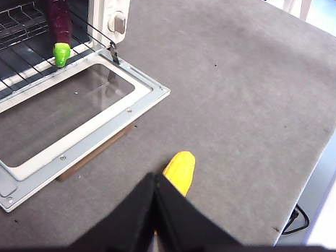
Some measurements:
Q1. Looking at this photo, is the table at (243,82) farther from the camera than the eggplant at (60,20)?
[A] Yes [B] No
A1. A

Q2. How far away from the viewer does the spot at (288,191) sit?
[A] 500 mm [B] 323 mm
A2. A

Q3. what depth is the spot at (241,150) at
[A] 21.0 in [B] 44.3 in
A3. A

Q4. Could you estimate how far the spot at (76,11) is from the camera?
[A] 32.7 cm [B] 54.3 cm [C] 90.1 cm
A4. B

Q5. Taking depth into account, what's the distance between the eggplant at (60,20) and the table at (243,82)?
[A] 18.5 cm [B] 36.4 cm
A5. B

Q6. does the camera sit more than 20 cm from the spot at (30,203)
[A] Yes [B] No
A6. A

